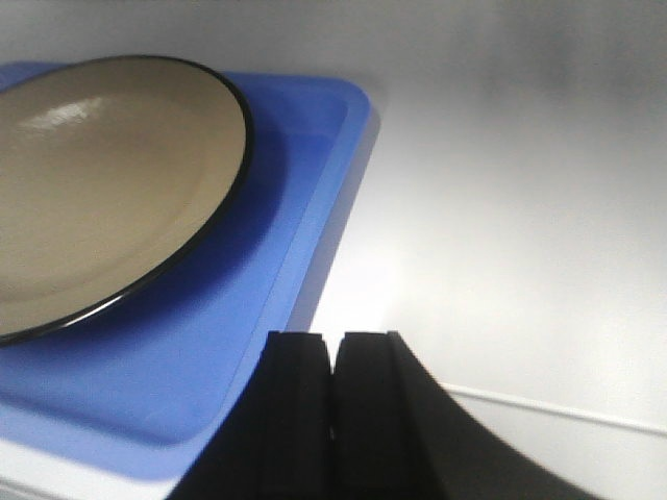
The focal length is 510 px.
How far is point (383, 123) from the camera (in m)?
0.386
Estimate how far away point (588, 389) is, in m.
0.242
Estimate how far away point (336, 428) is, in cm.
8.1
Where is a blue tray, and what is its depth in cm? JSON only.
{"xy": [123, 393], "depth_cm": 26.4}
